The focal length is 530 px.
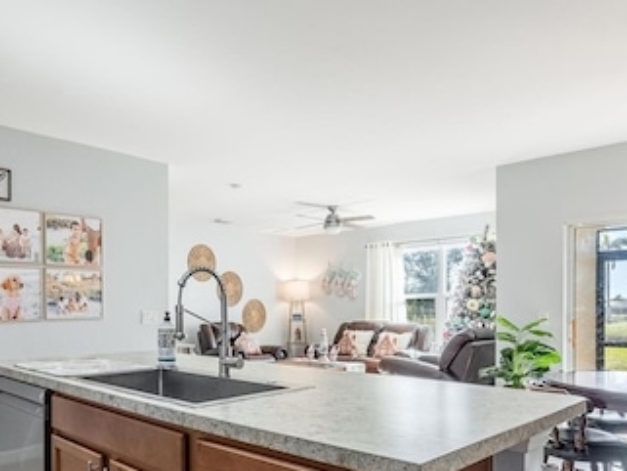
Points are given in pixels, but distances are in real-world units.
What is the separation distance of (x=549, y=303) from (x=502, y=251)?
0.62m

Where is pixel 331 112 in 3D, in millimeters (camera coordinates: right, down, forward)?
(77, -806, 3823)

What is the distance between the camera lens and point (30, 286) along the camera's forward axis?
3.66 m

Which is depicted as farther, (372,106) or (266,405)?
(372,106)

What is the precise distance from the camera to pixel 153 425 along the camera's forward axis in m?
1.45

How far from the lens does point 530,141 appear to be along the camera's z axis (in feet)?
15.7

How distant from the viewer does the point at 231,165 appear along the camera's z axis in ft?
16.4

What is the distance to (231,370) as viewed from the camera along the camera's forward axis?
82.4 inches

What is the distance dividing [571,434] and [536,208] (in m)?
2.69

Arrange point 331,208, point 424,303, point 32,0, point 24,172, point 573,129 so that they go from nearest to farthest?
point 32,0, point 24,172, point 573,129, point 331,208, point 424,303

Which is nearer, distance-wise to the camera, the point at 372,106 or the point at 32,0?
the point at 32,0

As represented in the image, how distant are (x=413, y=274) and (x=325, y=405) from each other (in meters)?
7.42

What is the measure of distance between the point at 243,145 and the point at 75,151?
1.36m

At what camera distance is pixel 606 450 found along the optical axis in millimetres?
2915

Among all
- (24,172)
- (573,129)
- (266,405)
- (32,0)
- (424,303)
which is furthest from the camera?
(424,303)

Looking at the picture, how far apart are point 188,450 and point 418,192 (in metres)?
5.45

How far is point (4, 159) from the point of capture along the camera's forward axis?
143 inches

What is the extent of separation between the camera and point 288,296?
9559mm

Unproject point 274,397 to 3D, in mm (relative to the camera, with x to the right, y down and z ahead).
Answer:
(-123, 497, 1582)

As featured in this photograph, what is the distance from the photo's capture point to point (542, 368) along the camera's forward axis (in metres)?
4.61

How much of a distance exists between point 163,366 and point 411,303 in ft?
22.4

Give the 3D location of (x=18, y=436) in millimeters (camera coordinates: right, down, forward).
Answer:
(-1277, 869, 2022)

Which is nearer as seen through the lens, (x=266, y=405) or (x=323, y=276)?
(x=266, y=405)
